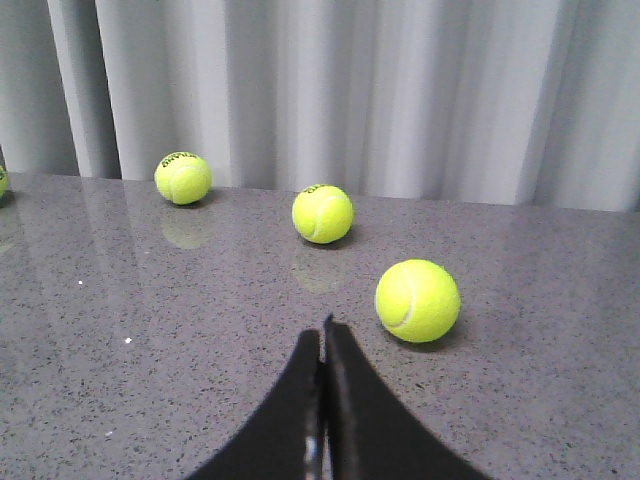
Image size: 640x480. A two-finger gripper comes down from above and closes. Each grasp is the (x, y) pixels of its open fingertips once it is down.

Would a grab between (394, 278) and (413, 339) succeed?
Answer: Yes

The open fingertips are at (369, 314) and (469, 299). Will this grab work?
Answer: Yes

